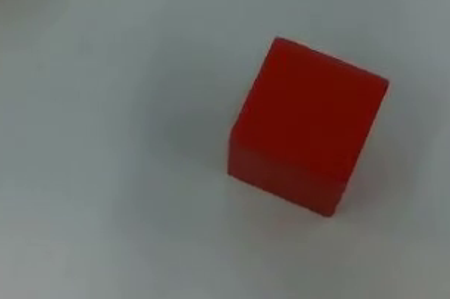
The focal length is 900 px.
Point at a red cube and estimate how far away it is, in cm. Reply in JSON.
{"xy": [309, 125], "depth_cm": 34.1}
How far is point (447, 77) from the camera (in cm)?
40.1
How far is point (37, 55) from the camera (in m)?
0.402
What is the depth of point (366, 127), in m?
0.341
